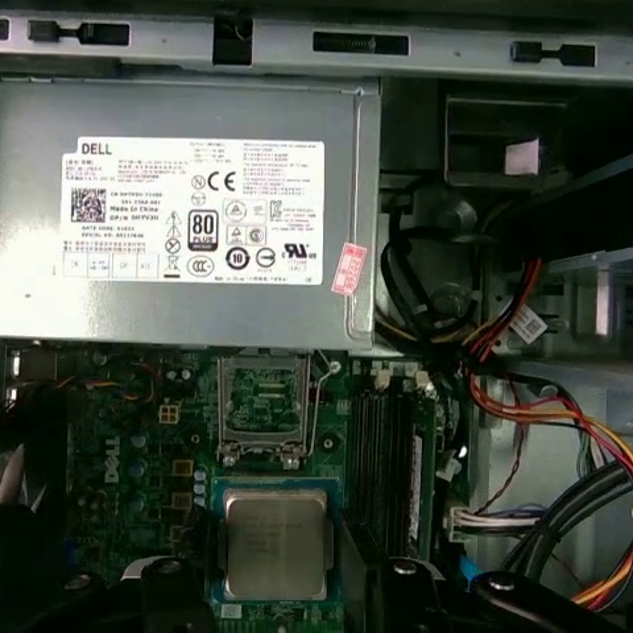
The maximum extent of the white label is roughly 3 inches.
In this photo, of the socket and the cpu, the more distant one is the socket.
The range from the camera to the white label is 6 inches.
